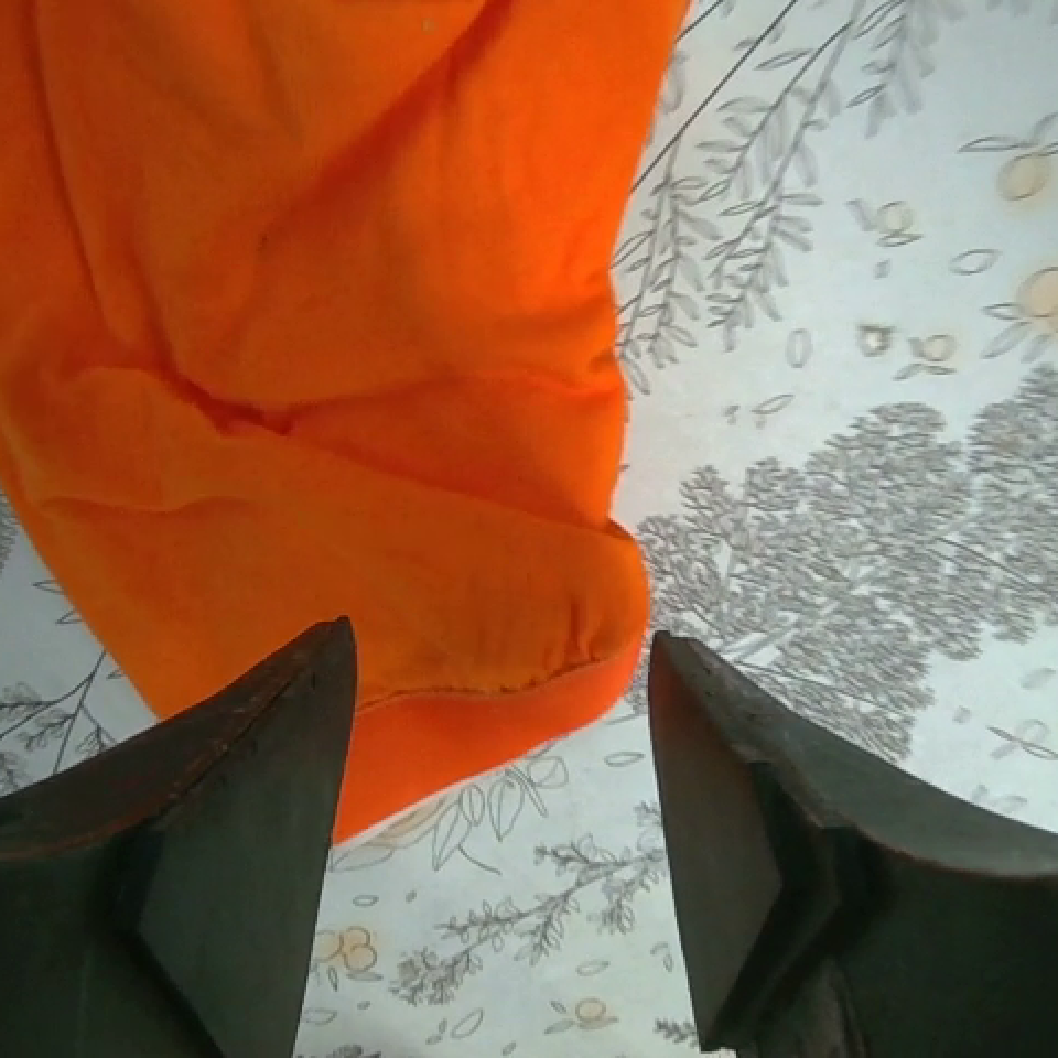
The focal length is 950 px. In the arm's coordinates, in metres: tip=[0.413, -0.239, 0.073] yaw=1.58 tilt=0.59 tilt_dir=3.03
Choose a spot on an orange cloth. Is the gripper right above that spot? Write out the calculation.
Orange cloth: pixel (252, 208)
Where the gripper would land: (489, 594)
Error right in the image ~ -0.039 m
Error up in the image ~ 0.068 m
Image right, in the arm's axes = (cos(yaw), sin(yaw)) = (cos(1.58), sin(1.58)) = (-0.009, 1.000)
Image up, in the arm's axes = (-sin(yaw), cos(yaw)) = (-1.000, -0.009)
Move = error right * image right + error up * image up = -0.039 * (-0.009, 1.000) + 0.068 * (-1.000, -0.009) = (-0.068, -0.040) m
Target = tip + move = (0.413, -0.239) + (-0.068, -0.040) = (0.345, -0.279) m
Distance to move = sqrt((-0.068)**2 + (-0.040)**2) = 0.079 m
Lined up (within 0.02 m)? 0.079 >= 0.02, so no
